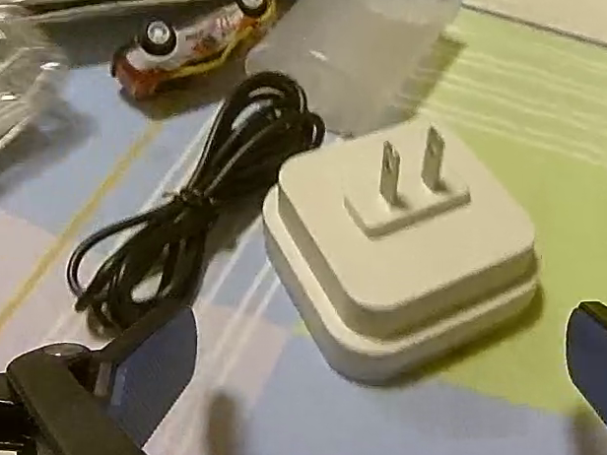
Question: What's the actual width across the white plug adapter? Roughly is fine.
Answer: 6 cm

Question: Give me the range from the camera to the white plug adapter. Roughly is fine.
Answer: 18 cm

